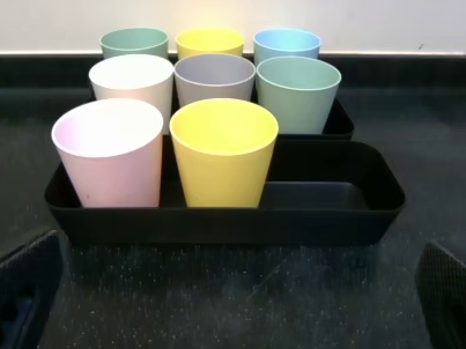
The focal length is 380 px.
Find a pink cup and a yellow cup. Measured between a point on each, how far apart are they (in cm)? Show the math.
Pink cup: at (105, 134), depth ≈ 28.0 cm
Yellow cup: at (223, 128), depth ≈ 29.1 cm
Offset in the image plane ≈ 8.8 cm
Depth offset = 29.1 − 28.0 = 1.1 cm
Straight-line distance = √(offset in the image plane² + depth offset²) = √(8.8² + 1.1²) = 8.9 cm
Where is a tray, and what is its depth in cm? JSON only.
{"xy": [334, 197], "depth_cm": 32.1}
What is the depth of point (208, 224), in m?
0.260
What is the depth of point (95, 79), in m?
0.324
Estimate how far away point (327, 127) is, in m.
0.372
